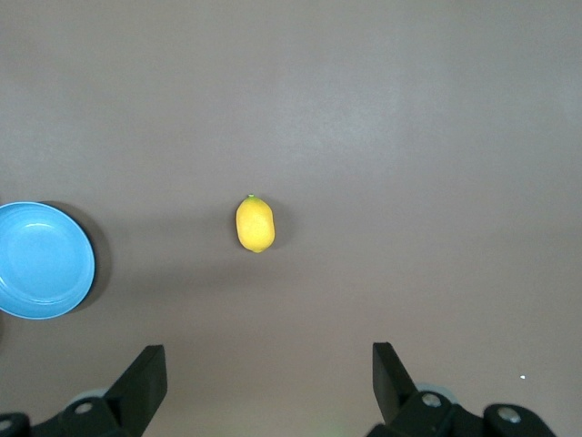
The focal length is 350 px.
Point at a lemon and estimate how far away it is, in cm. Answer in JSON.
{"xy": [255, 225], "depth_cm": 53.8}
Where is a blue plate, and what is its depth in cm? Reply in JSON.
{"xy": [47, 259], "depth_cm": 58.3}
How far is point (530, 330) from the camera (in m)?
0.649
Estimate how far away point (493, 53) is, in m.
0.569
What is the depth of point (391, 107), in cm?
57.6
